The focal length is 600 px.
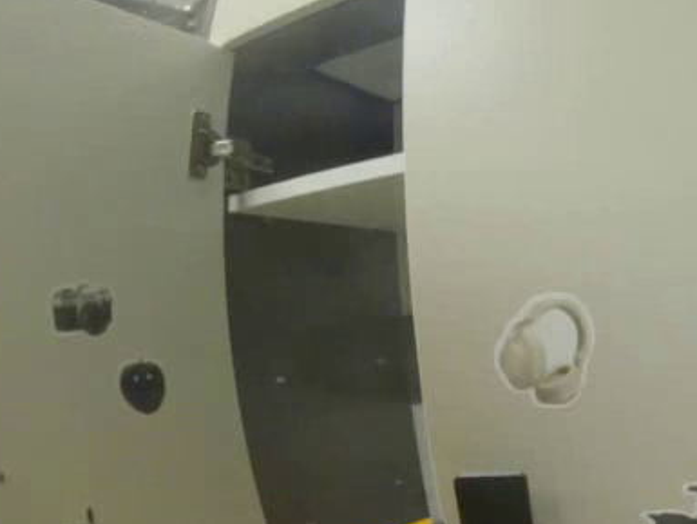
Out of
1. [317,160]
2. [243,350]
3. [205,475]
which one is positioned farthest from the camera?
[317,160]

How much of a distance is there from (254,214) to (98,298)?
7.23 inches

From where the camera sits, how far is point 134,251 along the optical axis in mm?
412

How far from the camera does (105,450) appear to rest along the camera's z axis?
0.36 metres

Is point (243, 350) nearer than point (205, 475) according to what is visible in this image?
No

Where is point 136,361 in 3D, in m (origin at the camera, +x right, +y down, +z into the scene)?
(-0.158, 0.075, 0.399)

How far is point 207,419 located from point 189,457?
38mm

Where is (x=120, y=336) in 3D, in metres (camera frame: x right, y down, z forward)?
(-0.167, 0.054, 0.393)

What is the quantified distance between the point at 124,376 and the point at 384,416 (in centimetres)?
33.2

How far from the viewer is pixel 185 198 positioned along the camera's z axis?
0.45m

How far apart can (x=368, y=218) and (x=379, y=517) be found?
1.183ft

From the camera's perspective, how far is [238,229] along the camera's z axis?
1.665ft

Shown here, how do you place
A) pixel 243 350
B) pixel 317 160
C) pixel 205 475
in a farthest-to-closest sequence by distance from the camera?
1. pixel 317 160
2. pixel 243 350
3. pixel 205 475

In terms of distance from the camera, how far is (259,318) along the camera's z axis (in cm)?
51.5

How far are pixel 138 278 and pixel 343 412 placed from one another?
0.896ft

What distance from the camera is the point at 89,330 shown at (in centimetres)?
37.3

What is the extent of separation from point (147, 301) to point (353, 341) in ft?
0.85

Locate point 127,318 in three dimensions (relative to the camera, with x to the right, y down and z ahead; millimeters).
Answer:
(-163, 41, 400)

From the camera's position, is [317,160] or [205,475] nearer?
[205,475]

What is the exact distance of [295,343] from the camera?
54.7 cm

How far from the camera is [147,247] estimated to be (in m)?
0.42

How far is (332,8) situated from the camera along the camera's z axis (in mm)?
430
